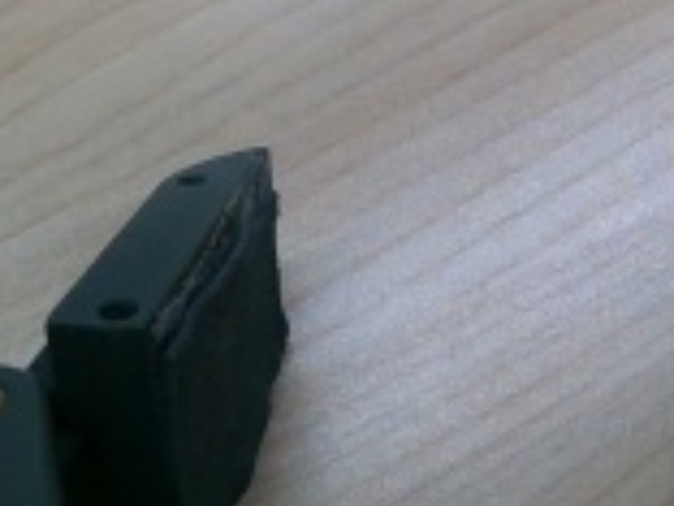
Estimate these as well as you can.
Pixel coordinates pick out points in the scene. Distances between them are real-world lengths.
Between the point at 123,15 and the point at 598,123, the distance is 7 cm.
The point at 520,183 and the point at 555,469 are 4 cm apart.
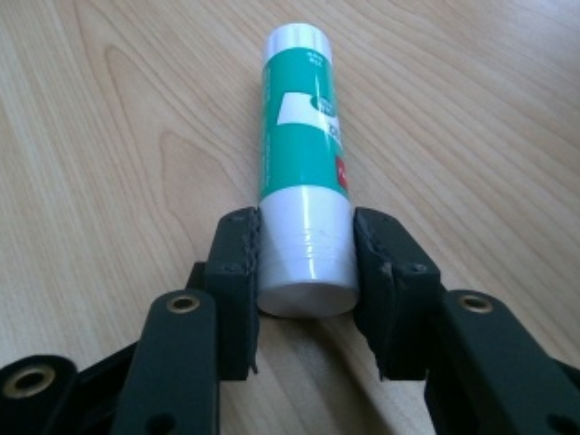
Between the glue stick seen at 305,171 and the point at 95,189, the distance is 8 cm.
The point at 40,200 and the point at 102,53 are 7 cm apart.
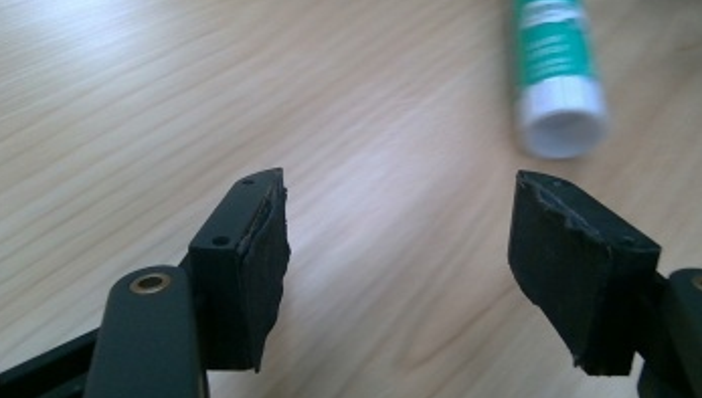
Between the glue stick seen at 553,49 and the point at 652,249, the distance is 10 cm.
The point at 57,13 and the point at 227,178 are 10 cm apart.
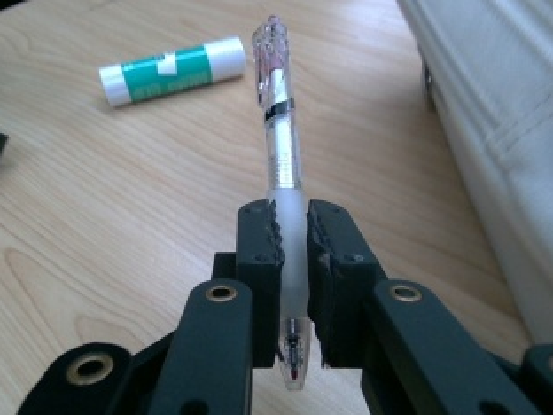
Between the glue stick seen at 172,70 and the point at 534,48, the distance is 20 cm.
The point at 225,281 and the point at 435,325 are 4 cm apart.
